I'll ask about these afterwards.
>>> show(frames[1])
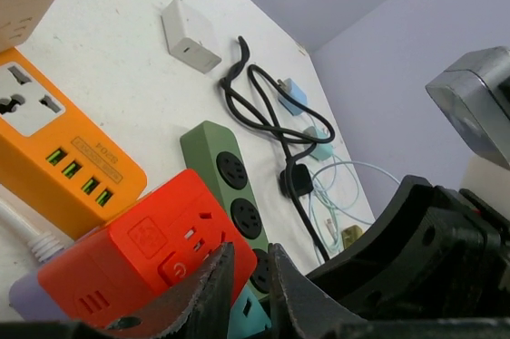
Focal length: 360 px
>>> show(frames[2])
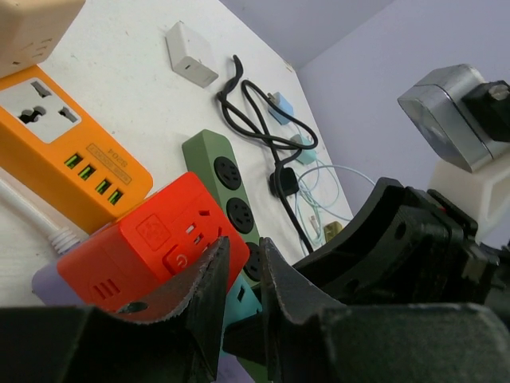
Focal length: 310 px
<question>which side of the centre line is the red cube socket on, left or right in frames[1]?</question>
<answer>Left.</answer>
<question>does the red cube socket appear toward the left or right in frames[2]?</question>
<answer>Left.</answer>
